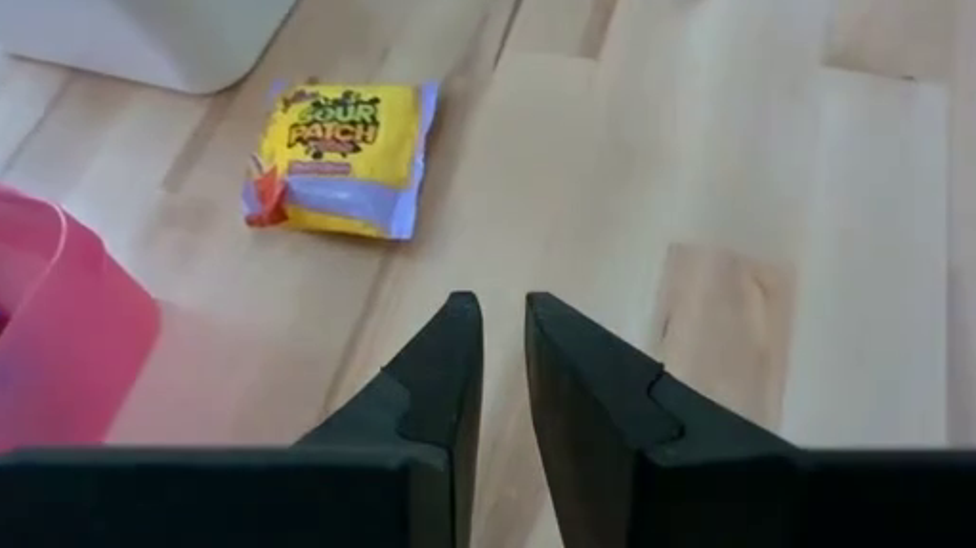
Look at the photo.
Approach-axis distance from fingertips to the flat yellow packet, please. Answer in centimetres. Answer in a sentence.
=> The forward distance from the fingertips along the gripper's pointing direction to the flat yellow packet is 14.5cm.
gripper axis vs the flat yellow packet: inside 2.3cm? Reply YES or NO.
=> NO.
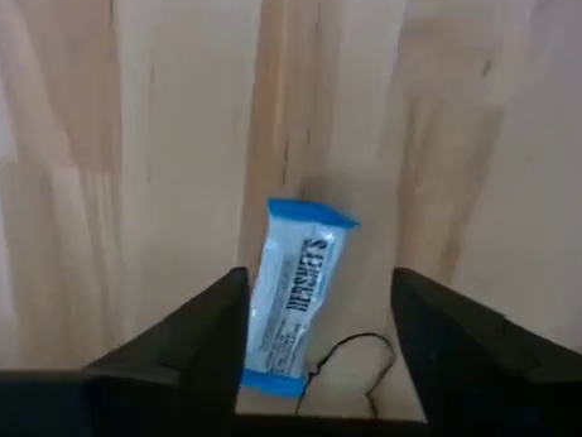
Approach-axis distance from fingertips to the bar, please. Answer in centimetres. Answer in a sentence.
=> The forward distance from the fingertips along the gripper's pointing direction to the bar is 4.3cm.
gripper axis vs the bar: inside 1cm? Reply YES or NO.
=> NO.
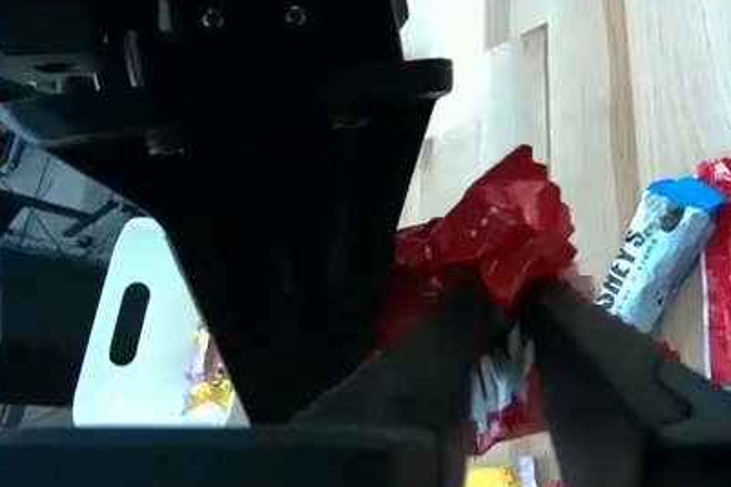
gripper axis vs the crumpled red packet near 482,239: inside 3.2cm? Reply YES or NO.
=> YES.
